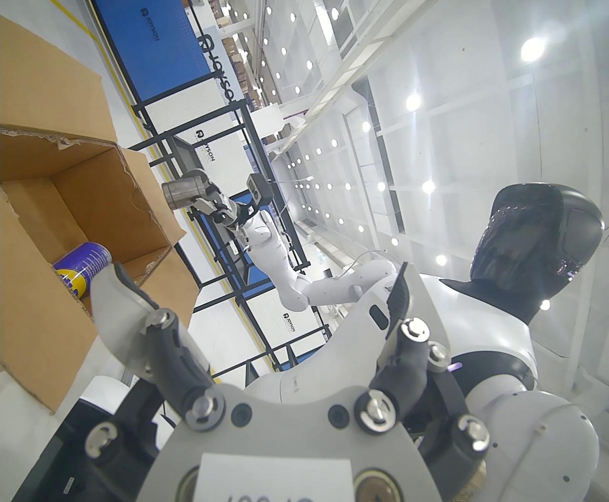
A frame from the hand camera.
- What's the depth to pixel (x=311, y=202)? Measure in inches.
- 289.4 in
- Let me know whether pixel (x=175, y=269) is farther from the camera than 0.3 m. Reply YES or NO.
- YES
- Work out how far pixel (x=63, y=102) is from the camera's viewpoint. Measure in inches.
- 11.0 in
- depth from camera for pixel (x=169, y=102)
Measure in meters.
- 2.622 m
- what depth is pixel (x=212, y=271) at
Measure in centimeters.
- 332.7 cm
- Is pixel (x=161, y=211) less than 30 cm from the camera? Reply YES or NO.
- NO
